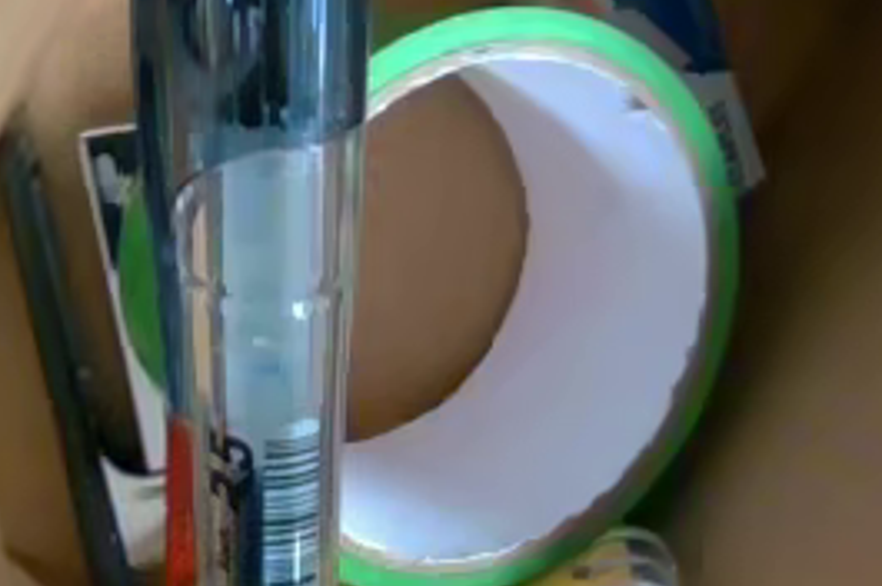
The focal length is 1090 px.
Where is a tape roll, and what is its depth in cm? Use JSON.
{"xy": [484, 491], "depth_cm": 18.9}
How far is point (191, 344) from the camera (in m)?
0.074
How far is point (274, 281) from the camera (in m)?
0.070
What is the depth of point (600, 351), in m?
0.191
